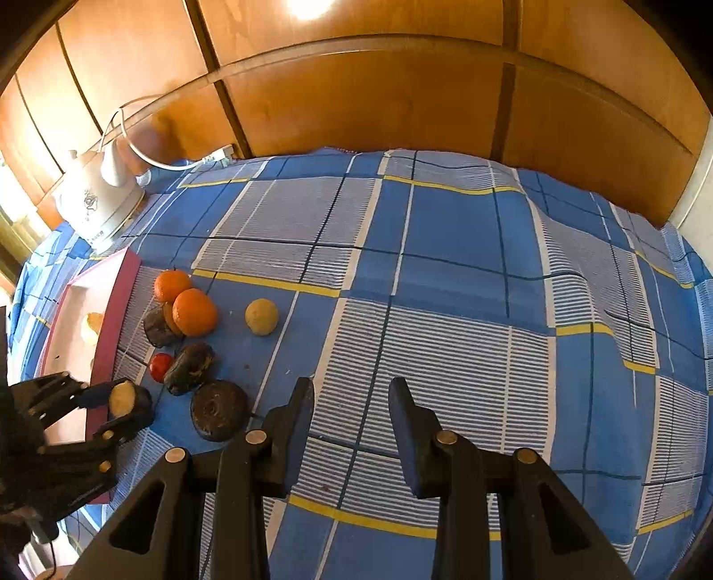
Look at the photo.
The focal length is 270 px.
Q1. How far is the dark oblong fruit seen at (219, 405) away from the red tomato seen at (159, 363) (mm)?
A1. 76mm.

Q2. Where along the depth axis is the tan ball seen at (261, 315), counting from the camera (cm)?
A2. 20.0cm.

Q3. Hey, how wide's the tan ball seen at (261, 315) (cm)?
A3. 2.7cm.

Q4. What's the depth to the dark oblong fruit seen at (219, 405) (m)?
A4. 0.162m.

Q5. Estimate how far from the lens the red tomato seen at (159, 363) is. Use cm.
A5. 18.5cm.

